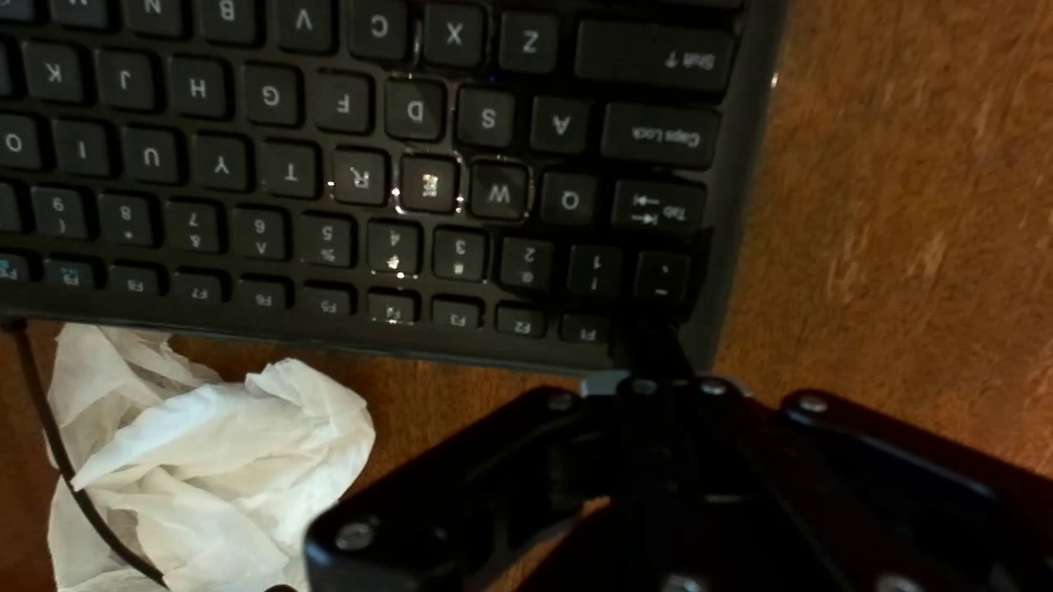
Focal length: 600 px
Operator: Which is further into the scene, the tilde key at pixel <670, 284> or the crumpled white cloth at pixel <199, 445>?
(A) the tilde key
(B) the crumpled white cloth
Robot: (B) the crumpled white cloth
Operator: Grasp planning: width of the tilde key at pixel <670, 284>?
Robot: 1.4 centimetres
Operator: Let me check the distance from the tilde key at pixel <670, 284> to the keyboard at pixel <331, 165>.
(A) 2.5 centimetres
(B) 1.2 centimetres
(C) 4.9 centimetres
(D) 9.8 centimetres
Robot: (D) 9.8 centimetres
